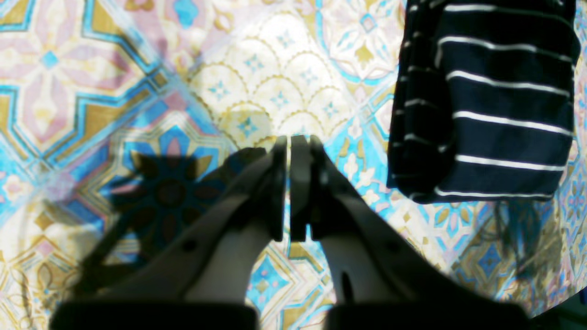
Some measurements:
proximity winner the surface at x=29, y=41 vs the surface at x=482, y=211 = surface at x=29, y=41
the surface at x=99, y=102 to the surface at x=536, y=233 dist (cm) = 43.5
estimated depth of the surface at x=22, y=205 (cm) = 12.6
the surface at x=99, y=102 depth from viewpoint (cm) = 13.3
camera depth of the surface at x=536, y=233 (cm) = 29.1
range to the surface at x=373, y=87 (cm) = 19.1
